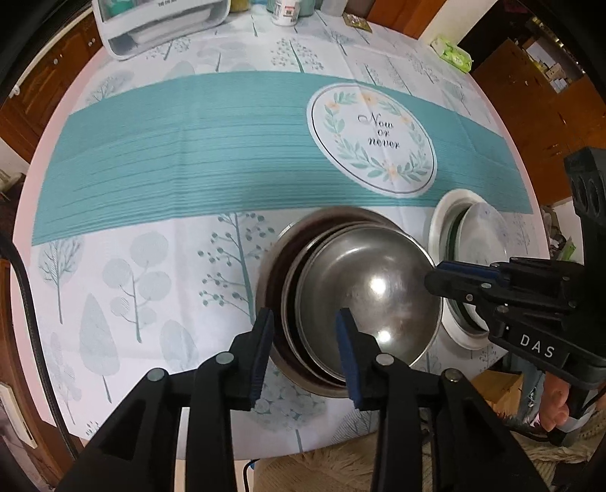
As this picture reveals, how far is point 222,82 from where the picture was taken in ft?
0.775

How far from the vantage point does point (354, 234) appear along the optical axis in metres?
0.150

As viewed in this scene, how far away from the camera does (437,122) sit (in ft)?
1.025

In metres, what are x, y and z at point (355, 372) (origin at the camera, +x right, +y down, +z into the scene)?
(0.019, 0.041, 0.074)

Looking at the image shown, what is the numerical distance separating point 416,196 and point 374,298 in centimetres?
17.8

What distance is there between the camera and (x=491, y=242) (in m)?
0.265

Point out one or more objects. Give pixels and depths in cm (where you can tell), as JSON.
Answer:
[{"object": "green packet", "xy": [452, 52]}, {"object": "teal band", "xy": [189, 159]}, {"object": "white dish rack", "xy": [159, 27]}, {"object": "small steel bowl", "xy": [363, 291], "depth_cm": 15.4}]

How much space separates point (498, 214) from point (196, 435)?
402mm

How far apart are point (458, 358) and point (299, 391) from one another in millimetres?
216

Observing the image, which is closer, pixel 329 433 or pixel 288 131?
pixel 329 433

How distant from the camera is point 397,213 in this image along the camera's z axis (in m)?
0.250

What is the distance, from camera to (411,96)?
1.022 ft

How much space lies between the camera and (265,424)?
0.180m

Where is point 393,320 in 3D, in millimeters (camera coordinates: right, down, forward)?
(66, 46, 154)

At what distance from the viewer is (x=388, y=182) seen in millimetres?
255

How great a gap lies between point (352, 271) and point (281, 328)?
61mm

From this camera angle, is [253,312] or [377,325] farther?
[253,312]

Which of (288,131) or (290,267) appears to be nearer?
(290,267)
